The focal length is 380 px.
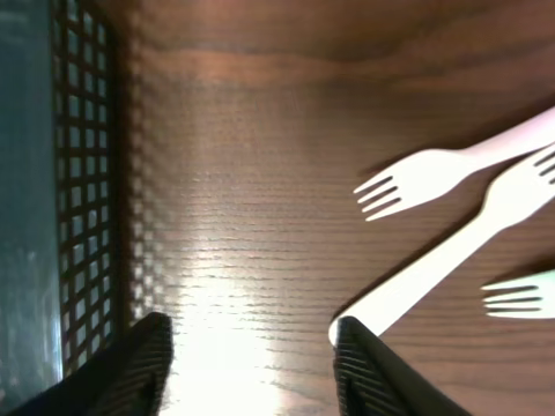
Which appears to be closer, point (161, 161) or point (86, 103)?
point (86, 103)

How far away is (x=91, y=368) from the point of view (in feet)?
0.209

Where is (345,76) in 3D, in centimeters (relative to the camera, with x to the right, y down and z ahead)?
(3.5, -6.8, 19.6)

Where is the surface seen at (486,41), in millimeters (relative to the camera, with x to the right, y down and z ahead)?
(104, -84, 193)

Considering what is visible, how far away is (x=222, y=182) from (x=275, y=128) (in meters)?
0.040

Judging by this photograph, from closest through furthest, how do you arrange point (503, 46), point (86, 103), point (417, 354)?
point (86, 103), point (503, 46), point (417, 354)

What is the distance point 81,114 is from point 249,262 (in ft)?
0.373

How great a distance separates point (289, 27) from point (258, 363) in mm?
186

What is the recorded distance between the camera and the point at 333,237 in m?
0.208

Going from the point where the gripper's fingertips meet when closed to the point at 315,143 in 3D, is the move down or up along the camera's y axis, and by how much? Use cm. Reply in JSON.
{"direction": "up", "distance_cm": 6.8}

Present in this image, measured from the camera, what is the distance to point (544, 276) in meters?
0.208

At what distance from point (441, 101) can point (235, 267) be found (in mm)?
140

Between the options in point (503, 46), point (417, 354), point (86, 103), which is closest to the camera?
point (86, 103)

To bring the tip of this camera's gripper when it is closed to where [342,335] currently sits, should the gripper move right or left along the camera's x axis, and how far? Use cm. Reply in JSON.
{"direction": "right", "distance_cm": 2.3}

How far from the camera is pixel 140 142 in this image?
0.200m

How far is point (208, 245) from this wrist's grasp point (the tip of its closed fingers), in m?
0.119

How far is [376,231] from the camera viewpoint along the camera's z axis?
20.7 centimetres

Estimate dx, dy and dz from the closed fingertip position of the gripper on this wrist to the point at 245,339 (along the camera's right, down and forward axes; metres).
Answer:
(-0.012, 0.041, 0.121)

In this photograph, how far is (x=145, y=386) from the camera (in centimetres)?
7.9

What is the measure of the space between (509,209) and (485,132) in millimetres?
43

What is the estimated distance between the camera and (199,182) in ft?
0.666

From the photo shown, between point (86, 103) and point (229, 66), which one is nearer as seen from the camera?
point (86, 103)

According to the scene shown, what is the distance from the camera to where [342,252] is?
209 mm

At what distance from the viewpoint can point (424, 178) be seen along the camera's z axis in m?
0.202

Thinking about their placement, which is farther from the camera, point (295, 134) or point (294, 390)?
point (294, 390)

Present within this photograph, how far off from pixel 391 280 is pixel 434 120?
8.8 centimetres

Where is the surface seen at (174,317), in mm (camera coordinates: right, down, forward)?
(-60, 63, 214)
